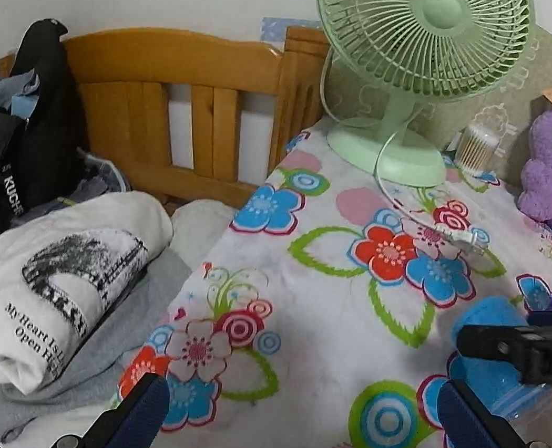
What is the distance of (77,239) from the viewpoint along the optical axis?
0.368 metres

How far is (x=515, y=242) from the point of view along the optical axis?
323 millimetres

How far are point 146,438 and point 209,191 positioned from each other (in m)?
0.611

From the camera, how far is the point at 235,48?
469 mm

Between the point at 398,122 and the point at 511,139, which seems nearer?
the point at 398,122

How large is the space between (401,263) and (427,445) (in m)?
0.156

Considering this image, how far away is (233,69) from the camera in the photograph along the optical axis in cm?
49.3

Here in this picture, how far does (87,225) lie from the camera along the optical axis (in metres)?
0.413

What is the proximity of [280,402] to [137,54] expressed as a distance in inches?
24.55

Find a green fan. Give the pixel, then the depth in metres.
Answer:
(425, 22), 0.223 metres

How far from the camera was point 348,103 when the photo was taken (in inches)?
19.81

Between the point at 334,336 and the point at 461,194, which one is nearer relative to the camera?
the point at 334,336

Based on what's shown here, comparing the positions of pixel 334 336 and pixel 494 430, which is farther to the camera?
pixel 334 336

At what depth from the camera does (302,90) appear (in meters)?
0.475

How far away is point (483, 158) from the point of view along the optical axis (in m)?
0.421

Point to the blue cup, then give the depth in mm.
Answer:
[484, 376], 155 mm

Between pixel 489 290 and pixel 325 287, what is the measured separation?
164 millimetres

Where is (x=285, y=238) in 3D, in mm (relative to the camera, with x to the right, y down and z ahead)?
(8, 12, 274)

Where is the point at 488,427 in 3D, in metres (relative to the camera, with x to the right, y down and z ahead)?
(0.058, 0.053, 0.061)
